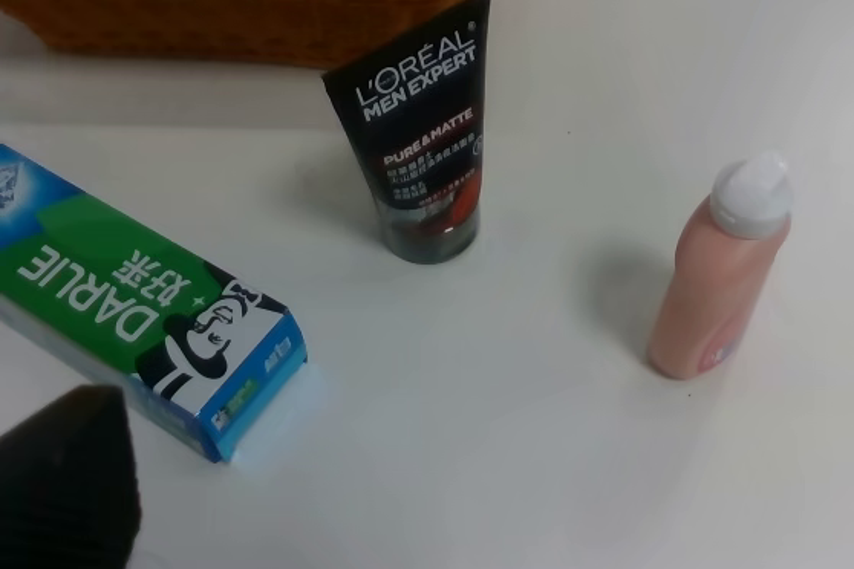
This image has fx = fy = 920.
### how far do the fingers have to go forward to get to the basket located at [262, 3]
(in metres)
0.364 metres

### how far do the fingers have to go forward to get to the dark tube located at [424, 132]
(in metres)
0.269 metres

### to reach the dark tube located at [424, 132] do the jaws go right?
No

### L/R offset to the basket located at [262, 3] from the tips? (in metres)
Left: 0.113 metres

